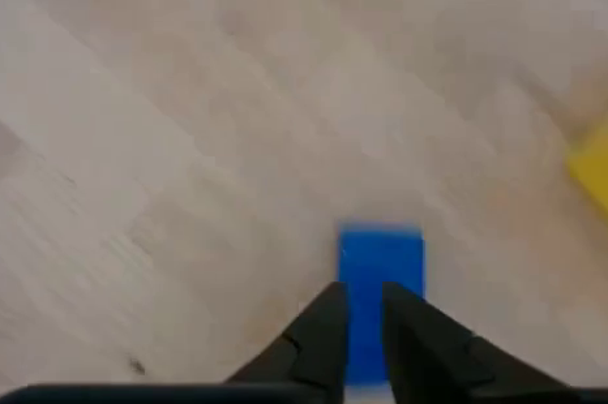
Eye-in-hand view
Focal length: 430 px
(1) The blue block at (381, 249) left of the gripper? (Y/N)
Solution: N.
(2) how much further forward from the fingertips to the blue block at (381, 249)
Solution: 6.4cm.
